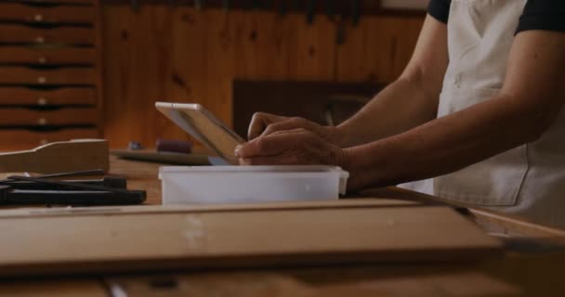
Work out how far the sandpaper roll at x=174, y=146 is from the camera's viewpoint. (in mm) I'd estimate 2218 mm.
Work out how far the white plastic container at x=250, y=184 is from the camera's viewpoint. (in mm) I'd estimate 1318 mm.
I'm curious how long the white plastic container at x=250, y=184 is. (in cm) It's about 26.1 cm long.
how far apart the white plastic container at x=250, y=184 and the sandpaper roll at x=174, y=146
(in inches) It comes to 36.5 in.
